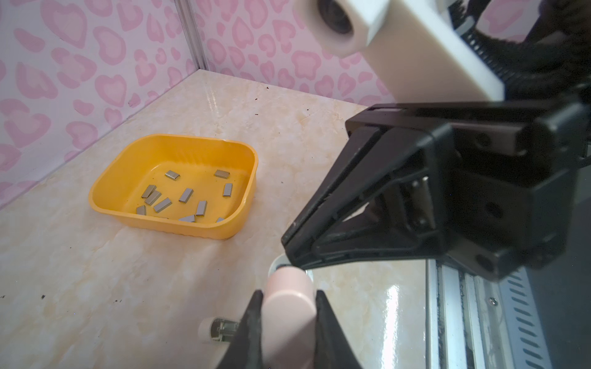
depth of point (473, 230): 9 centimetres.
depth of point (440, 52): 8 centimetres.
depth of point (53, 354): 25 centimetres.
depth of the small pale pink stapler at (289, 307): 8 centimetres.
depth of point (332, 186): 11 centimetres.
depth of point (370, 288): 29 centimetres.
